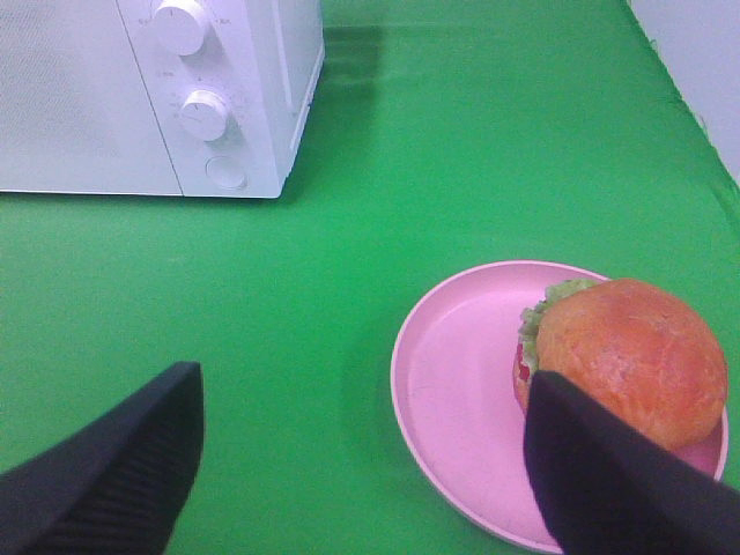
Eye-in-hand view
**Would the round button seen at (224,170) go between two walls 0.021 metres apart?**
no

